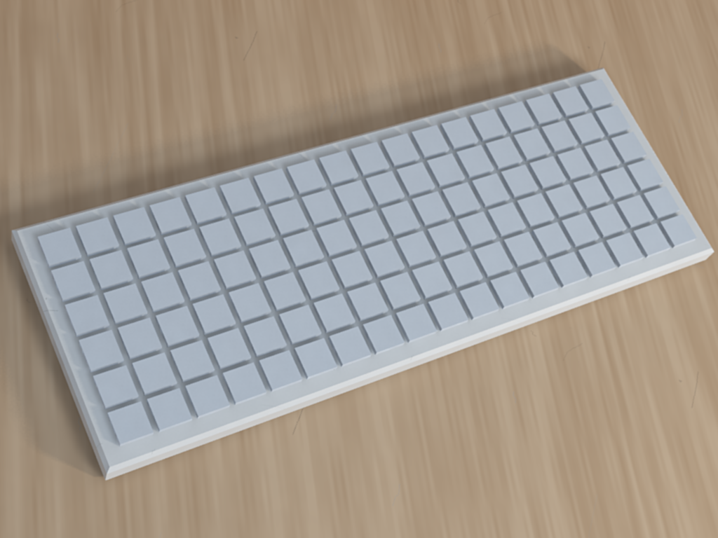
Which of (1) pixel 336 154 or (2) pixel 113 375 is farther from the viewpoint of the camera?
(1) pixel 336 154

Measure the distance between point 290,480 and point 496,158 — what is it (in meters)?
0.216

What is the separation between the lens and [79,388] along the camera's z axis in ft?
1.841

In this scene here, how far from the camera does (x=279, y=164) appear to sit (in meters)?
0.641

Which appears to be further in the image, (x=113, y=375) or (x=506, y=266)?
(x=506, y=266)

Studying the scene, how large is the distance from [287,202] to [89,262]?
0.105 metres

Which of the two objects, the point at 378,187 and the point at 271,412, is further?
the point at 378,187

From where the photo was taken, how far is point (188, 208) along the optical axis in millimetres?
617

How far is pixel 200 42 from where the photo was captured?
681 mm

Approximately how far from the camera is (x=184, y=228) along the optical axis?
2.004ft

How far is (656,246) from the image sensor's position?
2.213 feet

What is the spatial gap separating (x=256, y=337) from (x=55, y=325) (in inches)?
3.73

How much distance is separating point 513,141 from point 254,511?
0.256m

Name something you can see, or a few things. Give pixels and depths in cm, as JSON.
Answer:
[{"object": "keyboard", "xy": [348, 263], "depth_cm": 62.2}]

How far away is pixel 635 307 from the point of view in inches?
26.53

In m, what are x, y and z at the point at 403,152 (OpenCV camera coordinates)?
(0.024, -0.063, 0.661)

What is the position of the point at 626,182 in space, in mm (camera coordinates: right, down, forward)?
(151, -49, 689)

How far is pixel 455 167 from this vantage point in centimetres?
66.5
